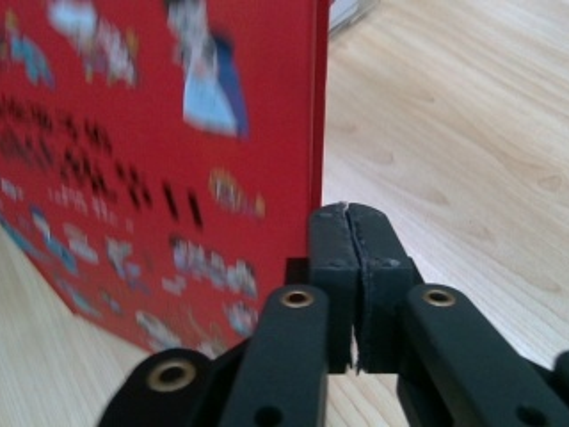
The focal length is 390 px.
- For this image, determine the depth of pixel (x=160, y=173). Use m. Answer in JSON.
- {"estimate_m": 0.138}
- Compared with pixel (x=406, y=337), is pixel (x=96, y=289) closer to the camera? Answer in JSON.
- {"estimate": false}
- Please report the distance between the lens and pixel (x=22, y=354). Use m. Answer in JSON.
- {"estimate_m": 0.279}
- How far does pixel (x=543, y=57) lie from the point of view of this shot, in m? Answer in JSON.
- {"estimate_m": 0.291}
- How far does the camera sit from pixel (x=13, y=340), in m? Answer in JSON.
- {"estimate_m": 0.286}
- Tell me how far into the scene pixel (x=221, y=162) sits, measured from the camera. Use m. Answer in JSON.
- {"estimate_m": 0.121}
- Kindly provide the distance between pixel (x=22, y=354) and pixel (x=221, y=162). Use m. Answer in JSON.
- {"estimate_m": 0.253}
